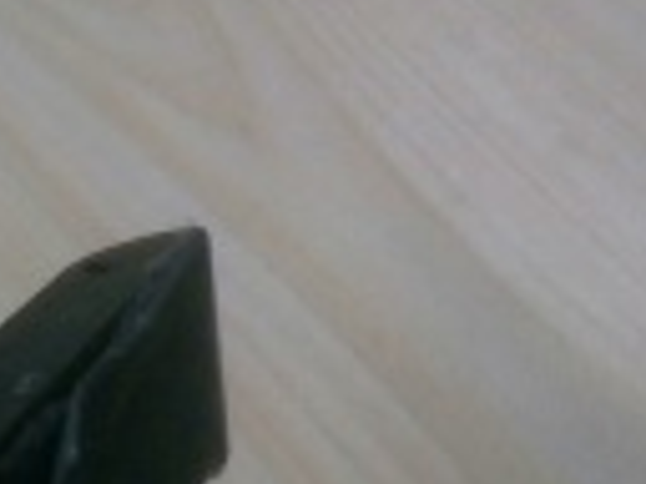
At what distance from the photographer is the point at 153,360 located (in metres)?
0.086

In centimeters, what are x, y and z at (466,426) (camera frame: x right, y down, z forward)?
(1.8, 2.3, 13.5)

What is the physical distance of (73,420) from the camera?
0.073 metres

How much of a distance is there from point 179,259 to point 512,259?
6.1 centimetres

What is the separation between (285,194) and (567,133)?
4.0cm

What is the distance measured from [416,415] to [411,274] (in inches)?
0.76

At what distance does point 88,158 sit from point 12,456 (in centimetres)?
10.4

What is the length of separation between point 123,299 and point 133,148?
85 millimetres

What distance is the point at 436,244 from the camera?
14.7 cm

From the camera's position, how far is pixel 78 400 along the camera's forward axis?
2.91 inches

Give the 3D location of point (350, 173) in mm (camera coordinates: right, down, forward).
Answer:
(4, -10, 155)

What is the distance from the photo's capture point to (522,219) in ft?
0.474

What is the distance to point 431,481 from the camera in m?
0.134

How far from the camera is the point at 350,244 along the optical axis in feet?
0.493

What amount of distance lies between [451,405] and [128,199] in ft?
0.187

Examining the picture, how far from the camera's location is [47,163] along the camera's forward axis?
0.558 ft

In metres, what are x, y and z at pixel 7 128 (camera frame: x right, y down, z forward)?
(-0.046, -0.017, 0.175)

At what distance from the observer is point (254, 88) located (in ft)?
0.543
